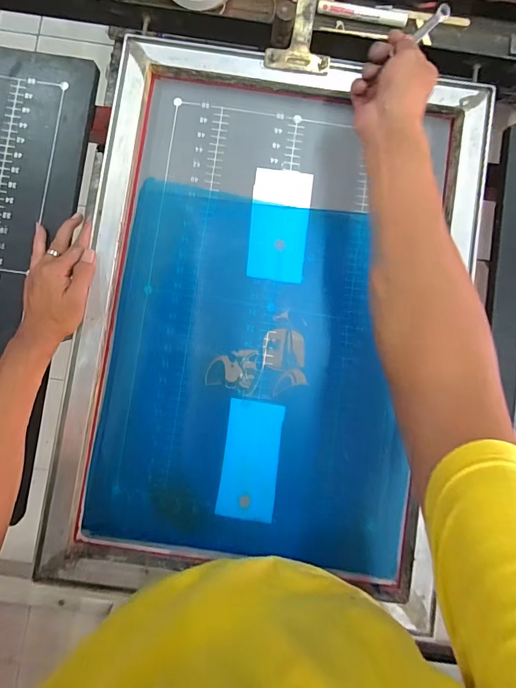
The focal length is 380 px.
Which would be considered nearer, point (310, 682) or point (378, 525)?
point (310, 682)

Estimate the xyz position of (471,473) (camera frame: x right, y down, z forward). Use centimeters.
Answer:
(13.4, 7.5, 27.1)

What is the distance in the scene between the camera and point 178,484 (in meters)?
0.514

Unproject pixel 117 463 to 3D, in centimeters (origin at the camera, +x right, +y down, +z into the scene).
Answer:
(-17.8, 13.7, 49.6)

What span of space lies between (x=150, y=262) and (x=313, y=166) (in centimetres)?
24.6

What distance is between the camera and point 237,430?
1.650 feet

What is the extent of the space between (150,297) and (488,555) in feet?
1.278

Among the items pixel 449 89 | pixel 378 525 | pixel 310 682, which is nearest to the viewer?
pixel 310 682

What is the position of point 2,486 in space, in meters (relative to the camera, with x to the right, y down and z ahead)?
(-0.246, 0.128, 0.379)

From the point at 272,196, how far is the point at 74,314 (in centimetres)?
28.4

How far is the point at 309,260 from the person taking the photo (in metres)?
0.477

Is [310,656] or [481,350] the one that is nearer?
[310,656]

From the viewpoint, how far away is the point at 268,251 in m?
0.472

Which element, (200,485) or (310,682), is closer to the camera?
(310,682)

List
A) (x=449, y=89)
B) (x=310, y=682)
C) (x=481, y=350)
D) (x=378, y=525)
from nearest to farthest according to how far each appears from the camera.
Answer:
(x=310, y=682), (x=481, y=350), (x=449, y=89), (x=378, y=525)

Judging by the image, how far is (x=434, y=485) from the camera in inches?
11.32

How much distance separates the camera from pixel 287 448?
1.680 ft

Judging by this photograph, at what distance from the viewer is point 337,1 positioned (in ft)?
1.381

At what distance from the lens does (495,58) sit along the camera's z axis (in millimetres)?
438

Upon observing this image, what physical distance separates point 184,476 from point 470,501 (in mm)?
341

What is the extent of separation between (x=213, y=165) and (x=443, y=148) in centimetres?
30.2

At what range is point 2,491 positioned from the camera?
1.244ft

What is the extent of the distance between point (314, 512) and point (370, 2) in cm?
66.4
